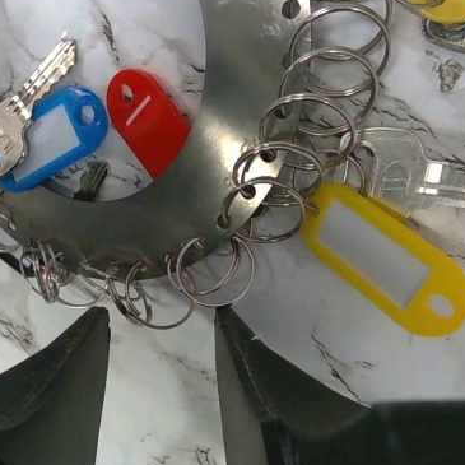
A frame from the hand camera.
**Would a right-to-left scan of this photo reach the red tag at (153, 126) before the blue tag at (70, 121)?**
yes

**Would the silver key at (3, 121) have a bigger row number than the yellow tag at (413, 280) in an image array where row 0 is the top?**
no

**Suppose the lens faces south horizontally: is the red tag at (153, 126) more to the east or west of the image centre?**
east

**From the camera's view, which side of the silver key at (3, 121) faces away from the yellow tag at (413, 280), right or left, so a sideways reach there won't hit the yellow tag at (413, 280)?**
left

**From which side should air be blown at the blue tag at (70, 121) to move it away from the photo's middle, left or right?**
right

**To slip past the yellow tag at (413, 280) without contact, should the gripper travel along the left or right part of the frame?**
left

